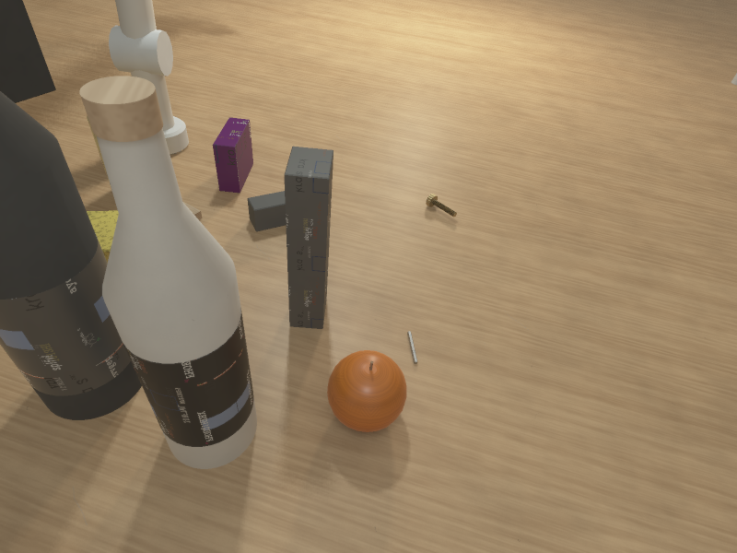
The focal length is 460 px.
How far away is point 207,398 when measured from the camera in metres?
0.31

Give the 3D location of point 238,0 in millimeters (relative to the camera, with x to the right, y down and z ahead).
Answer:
(-384, -814, 1355)

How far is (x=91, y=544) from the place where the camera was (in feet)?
1.10

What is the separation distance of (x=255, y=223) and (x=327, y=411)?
0.911 ft

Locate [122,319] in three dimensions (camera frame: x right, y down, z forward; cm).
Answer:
(-13.6, 2.4, 25.5)

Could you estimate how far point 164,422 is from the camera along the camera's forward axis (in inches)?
13.29

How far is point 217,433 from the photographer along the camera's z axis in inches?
13.76

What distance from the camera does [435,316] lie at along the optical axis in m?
0.53

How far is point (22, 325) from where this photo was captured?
1.028ft

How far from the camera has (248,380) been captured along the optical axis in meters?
0.35

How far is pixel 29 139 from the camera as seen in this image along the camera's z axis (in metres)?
0.27

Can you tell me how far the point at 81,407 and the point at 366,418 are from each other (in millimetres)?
242

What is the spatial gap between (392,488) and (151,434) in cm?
21.3

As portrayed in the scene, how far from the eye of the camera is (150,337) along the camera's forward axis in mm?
261

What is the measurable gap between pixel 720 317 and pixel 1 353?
0.80m

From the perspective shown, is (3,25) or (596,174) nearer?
(3,25)

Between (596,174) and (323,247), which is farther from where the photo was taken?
(596,174)

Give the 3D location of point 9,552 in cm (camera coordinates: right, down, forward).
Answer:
(-25.6, 19.7, 32.8)

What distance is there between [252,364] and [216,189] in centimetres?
31.6

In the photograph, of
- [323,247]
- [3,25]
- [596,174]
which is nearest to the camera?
[323,247]

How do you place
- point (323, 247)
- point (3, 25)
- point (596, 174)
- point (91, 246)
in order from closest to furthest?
1. point (91, 246)
2. point (323, 247)
3. point (3, 25)
4. point (596, 174)

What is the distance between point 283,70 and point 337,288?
0.67m

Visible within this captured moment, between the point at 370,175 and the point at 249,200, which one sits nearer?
the point at 249,200
